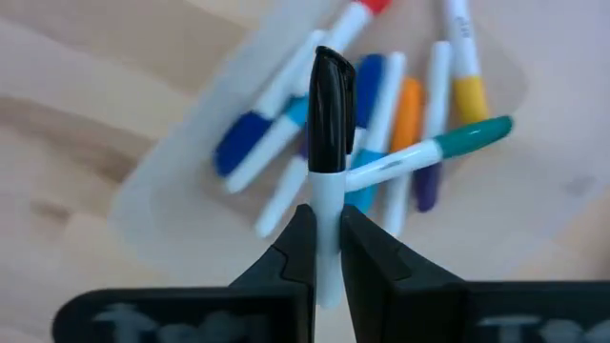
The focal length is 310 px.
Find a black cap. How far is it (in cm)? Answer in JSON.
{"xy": [331, 120], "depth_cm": 9.4}
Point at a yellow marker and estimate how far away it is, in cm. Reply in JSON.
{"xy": [471, 100], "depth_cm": 15.6}
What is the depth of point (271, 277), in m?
0.061
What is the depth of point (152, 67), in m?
0.165
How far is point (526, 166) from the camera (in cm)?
16.7
